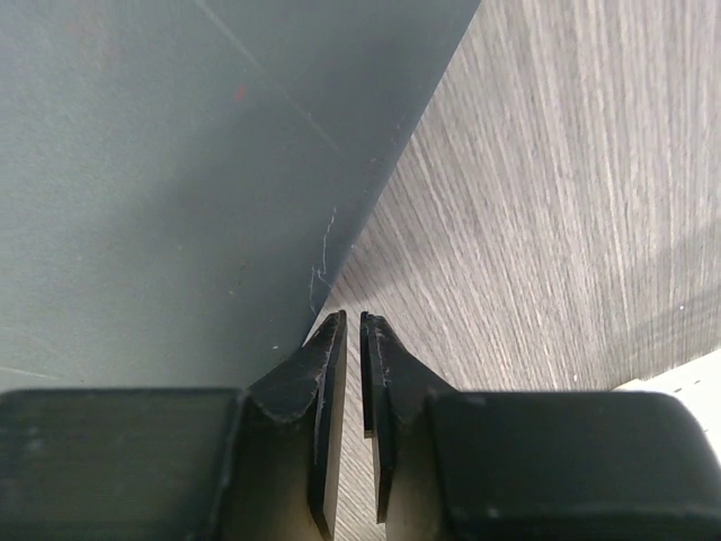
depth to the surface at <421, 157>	5.6 in.
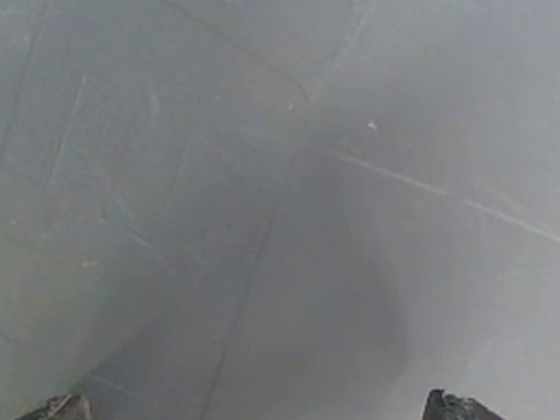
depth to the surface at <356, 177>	6.1 in.
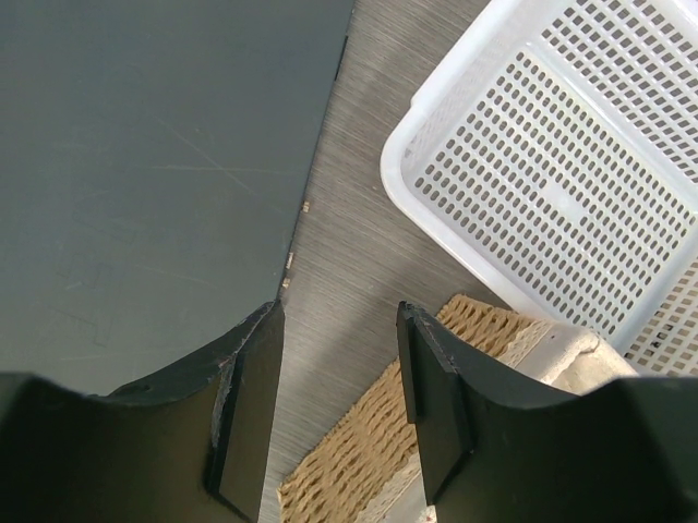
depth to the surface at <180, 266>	13.1 in.
